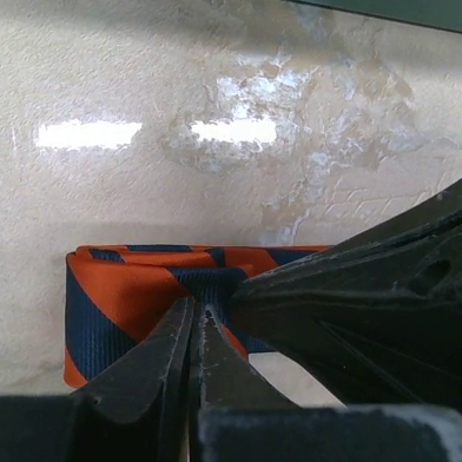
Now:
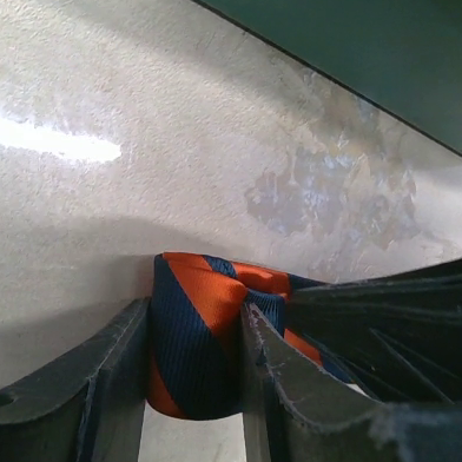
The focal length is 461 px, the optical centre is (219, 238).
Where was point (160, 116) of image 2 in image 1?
[37, 82]
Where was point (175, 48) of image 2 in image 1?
[38, 11]
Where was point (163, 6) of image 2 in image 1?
out of view
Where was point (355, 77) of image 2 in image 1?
out of view
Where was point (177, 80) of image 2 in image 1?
[48, 42]
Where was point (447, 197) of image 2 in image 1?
out of view
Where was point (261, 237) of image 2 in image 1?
[188, 181]
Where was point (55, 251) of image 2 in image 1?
out of view
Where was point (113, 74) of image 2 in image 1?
out of view
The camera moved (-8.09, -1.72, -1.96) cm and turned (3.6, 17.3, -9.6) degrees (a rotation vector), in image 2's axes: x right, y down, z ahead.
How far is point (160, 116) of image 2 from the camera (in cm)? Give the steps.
In image 1: (37, 82)
Lens distortion: small
Corrected for the turn = (37, 82) rotated by (-3.6, -17.3, 9.6) degrees = (-111, 44)
Shift in x = -111 − 160 = -271 px
Pixels from centre = -111 − 219 = -330 px
Depth = (focal length × move right − pixels from centre × move ahead) / shift = (461 × (-8.09) − (-330) × (-1.96)) / (-271) = (-3729.49 − 646.8) / (-271) = -4376.29 / (-271) = 16.1 cm
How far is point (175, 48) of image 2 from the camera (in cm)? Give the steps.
In image 1: (38, 11)
Lens distortion: small
Corrected for the turn = (38, 11) rotated by (-3.6, -17.3, 9.6) degrees = (-92, -32)
Shift in x = -92 − 175 = -267 px
Pixels from centre = -92 − 219 = -311 px
Depth = (focal length × move right − pixels from centre × move ahead) / shift = (461 × (-8.09) − (-311) × (-1.96)) / (-267) = (-3729.49 − 609.56) / (-267) = -4339.05 / (-267) = 16.3 cm
